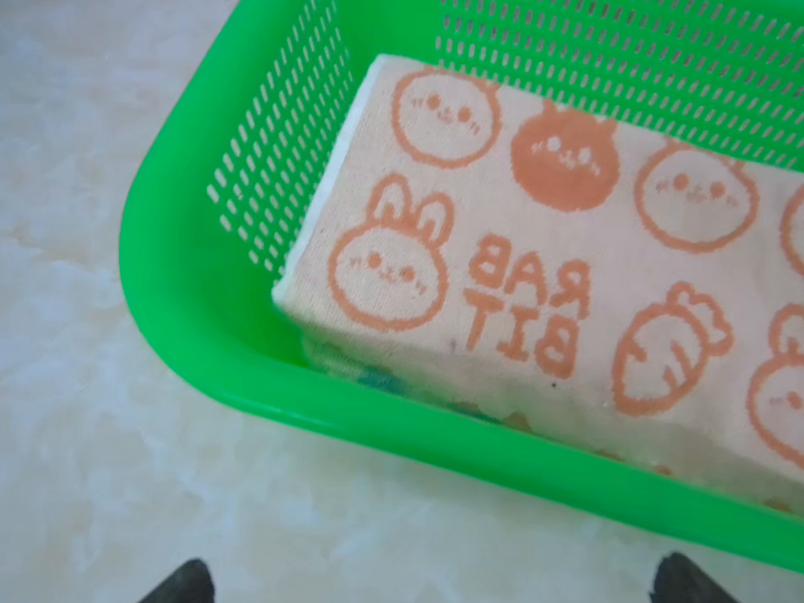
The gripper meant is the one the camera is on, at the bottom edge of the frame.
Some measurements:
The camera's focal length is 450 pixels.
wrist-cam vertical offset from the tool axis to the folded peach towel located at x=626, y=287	0.015 m up
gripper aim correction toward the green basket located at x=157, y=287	0.086 m left, 0.034 m up
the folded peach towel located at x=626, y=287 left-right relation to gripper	right
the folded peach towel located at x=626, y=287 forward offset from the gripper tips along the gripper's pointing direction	0.117 m
